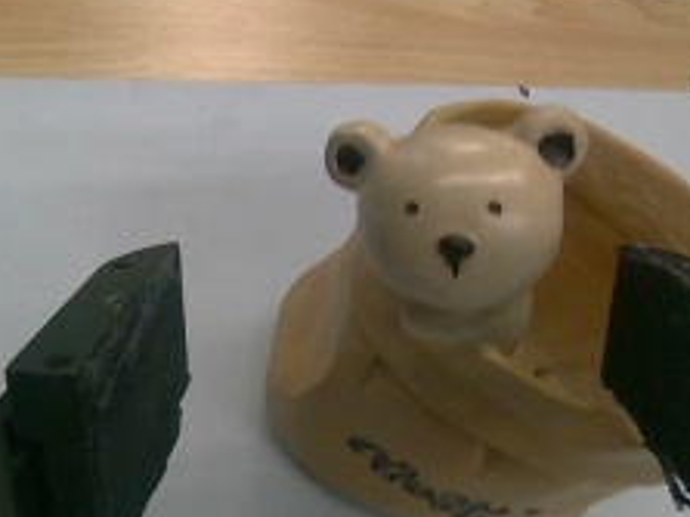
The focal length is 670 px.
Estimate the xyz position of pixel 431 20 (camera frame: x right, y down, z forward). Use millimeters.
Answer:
(41, -113, 323)

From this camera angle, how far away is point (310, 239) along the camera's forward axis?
0.206 metres

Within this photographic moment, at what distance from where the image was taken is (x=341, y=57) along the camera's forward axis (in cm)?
29.1

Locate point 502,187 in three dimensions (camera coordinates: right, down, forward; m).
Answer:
(0.019, -0.008, 0.081)

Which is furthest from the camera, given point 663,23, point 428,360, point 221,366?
point 663,23

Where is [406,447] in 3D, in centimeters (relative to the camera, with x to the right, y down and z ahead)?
(1.2, 3.7, 13.1)

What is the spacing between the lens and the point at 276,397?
0.517ft

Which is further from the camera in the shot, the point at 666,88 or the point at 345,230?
the point at 666,88

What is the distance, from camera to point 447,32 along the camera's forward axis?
12.60 inches

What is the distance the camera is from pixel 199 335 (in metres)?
0.179

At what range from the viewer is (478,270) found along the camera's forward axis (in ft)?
0.267

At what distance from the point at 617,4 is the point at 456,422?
1.090 ft

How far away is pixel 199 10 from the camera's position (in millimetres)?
284

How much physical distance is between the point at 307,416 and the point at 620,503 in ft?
0.320

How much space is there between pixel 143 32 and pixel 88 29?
0.069 feet

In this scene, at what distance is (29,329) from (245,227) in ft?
0.220

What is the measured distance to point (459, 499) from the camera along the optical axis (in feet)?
0.445

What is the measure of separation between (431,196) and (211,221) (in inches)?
5.11

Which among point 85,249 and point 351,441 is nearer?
point 351,441

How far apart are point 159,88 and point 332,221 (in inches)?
2.96

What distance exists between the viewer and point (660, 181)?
0.130 meters

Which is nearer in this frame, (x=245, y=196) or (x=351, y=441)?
(x=351, y=441)

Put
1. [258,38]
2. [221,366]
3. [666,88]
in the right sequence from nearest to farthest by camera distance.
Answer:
[221,366], [258,38], [666,88]
